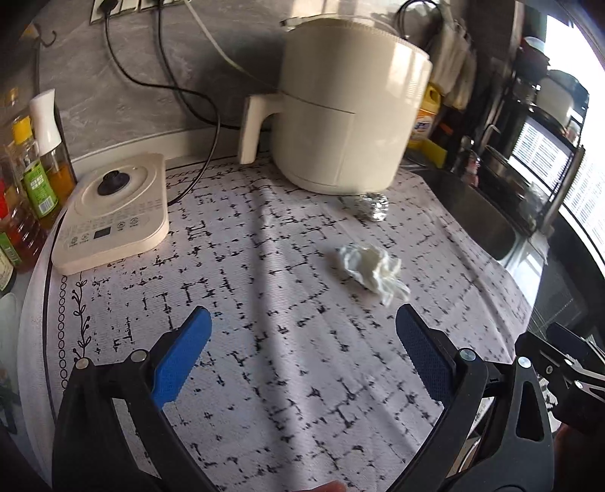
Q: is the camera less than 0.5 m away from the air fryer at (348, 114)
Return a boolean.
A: True
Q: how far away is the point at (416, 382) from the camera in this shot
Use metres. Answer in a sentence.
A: The distance between the lens and the point at (416, 382) is 0.170 m.
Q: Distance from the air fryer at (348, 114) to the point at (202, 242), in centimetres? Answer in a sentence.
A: The point at (202, 242) and the air fryer at (348, 114) sit about 23.3 cm from each other.
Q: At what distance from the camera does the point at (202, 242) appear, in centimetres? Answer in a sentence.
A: Seen from the camera, the point at (202, 242) lies at a depth of 25.0 cm.
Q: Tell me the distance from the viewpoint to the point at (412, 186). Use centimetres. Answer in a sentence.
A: Seen from the camera, the point at (412, 186) lies at a depth of 41.0 cm.
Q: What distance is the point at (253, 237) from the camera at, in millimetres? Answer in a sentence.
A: The depth of the point at (253, 237) is 267 mm.
